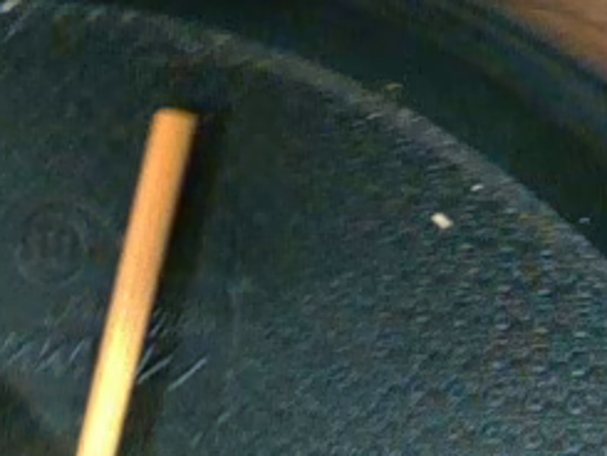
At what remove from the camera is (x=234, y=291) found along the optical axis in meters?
0.149

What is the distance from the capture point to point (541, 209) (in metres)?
0.149

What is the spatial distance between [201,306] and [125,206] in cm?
2.4

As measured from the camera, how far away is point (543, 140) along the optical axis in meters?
0.139

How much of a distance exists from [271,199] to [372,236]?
0.063 ft

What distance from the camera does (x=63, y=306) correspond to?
148mm

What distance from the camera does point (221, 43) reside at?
14.8 cm

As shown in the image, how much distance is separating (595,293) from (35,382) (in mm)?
102

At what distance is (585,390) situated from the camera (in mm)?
149

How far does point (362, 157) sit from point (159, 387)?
0.056 metres

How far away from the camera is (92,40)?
0.486ft

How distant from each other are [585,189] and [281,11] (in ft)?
0.190

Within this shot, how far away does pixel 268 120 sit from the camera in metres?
0.149

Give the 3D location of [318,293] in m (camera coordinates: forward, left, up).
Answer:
(0.149, -0.002, -0.012)

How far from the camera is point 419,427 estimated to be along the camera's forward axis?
0.488ft

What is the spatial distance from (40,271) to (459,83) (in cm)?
8.2

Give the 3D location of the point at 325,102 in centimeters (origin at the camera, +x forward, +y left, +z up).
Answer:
(14.9, -0.3, 2.2)

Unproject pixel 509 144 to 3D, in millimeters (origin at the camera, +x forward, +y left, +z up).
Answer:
(144, -33, 14)
